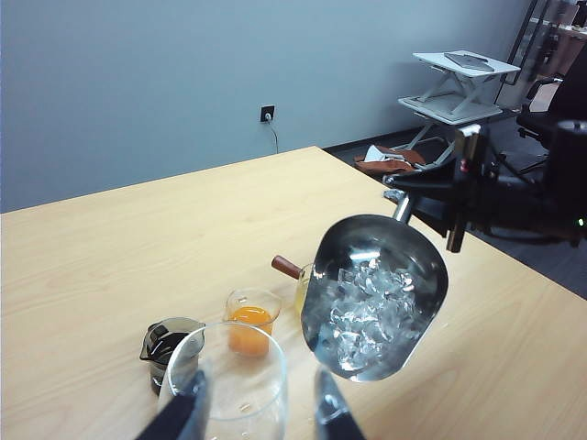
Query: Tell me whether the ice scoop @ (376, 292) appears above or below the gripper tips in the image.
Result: above
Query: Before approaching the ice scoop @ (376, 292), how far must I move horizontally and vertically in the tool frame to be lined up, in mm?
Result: 75 to the right, 160 down
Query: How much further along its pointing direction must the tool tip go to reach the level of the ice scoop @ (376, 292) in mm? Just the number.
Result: 234
